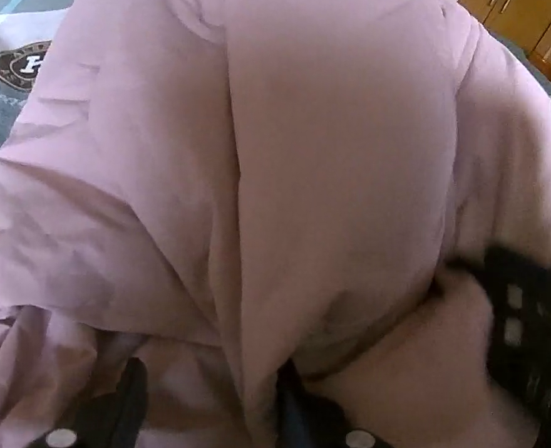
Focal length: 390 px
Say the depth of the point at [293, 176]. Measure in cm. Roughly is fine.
Estimated at 11 cm.
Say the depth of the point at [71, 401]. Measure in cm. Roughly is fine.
About 10 cm.
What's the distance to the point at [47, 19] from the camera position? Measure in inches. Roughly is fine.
The depth is 11 in.
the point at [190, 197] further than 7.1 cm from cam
Yes
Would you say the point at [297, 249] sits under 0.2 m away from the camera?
Yes
